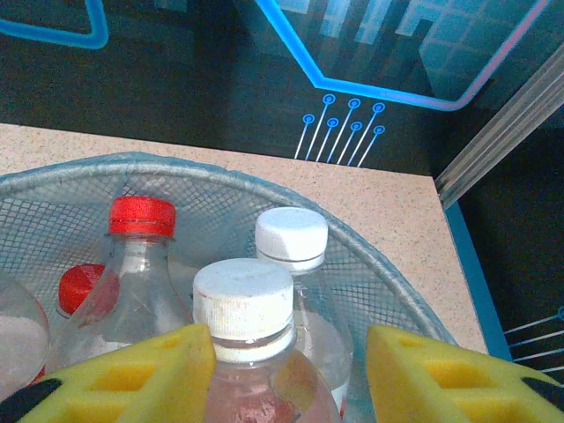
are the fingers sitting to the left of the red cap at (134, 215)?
no

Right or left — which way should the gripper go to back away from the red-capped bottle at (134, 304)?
right

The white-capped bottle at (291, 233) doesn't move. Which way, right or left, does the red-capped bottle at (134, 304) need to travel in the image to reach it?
right

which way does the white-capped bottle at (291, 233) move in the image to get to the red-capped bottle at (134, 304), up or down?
down

